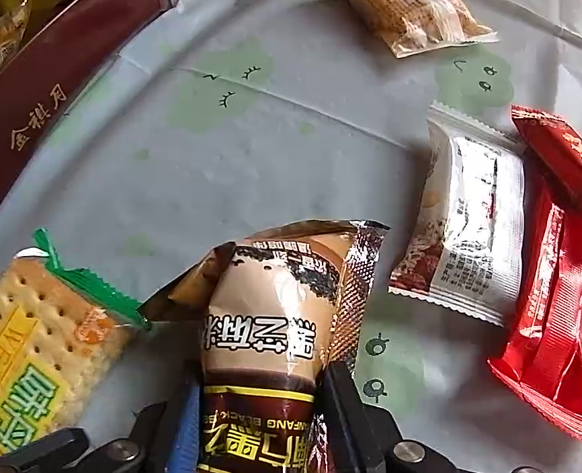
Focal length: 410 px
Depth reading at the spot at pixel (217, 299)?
4.3 inches

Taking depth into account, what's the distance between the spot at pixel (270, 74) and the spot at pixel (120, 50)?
3.8 inches

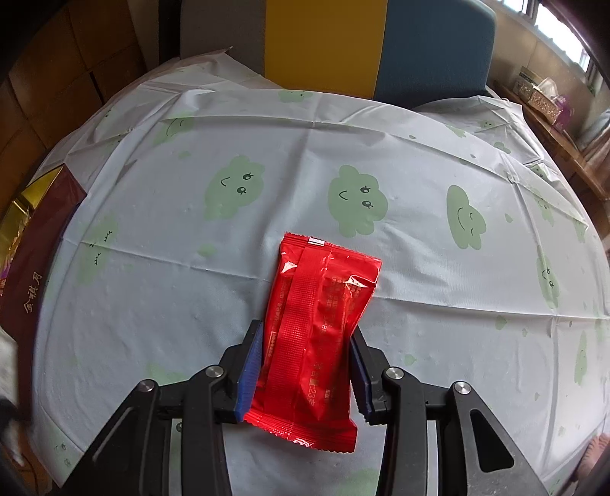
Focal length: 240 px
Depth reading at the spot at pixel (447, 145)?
8.0 inches

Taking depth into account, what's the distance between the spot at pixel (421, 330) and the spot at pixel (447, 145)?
8.4 inches

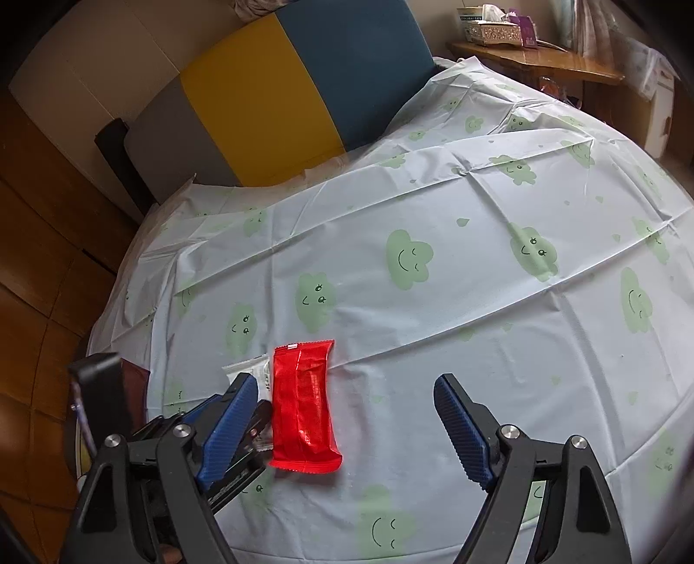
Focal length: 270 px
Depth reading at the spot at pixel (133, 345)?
14.5 inches

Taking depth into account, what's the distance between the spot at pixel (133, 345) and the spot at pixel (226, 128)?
27.6 inches

